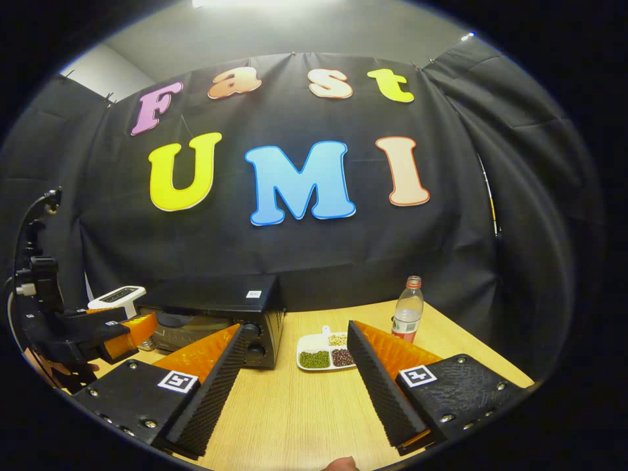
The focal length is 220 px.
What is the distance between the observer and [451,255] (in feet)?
2.28

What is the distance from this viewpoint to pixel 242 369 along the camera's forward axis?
361 millimetres

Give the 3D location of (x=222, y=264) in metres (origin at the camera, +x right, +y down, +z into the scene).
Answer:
(-0.302, 0.109, 0.637)

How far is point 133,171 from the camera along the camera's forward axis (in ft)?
1.85

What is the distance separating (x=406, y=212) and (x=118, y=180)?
1.15 metres

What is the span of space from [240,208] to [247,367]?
1.709 ft

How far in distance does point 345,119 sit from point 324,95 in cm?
15.8

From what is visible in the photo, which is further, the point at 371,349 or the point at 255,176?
the point at 255,176

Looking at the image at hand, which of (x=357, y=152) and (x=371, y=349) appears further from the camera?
(x=357, y=152)

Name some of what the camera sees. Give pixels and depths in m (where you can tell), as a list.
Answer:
- plastic water bottle [407, 311]
- oven [237, 314]: 0.343 m
- plate [325, 350]: 0.432 m

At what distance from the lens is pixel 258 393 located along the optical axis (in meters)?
0.29

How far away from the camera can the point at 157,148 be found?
575mm

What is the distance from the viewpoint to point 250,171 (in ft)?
2.05

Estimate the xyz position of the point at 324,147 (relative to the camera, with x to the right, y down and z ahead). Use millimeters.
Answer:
(40, -329, 636)

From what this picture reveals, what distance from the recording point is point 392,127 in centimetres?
66.7

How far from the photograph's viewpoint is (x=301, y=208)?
0.64 meters

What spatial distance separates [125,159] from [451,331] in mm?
1361
